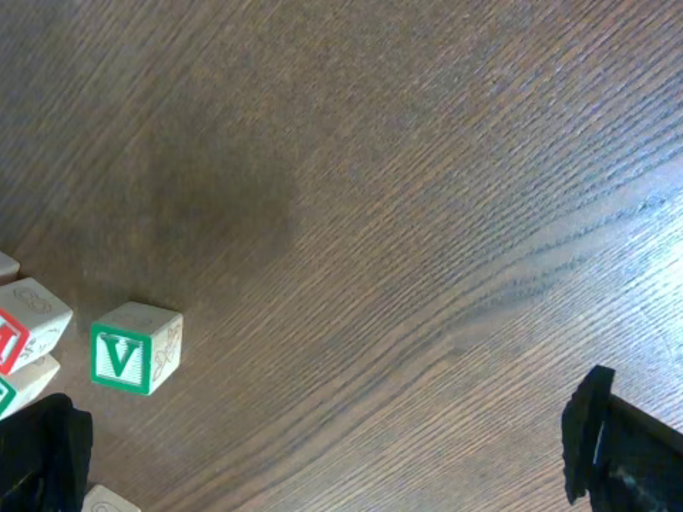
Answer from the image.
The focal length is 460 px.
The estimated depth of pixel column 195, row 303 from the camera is 217 millimeters.
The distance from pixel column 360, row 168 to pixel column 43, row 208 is 157 millimeters.
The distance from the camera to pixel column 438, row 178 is 191 millimeters.
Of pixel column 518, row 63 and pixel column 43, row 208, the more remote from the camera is pixel column 43, row 208.
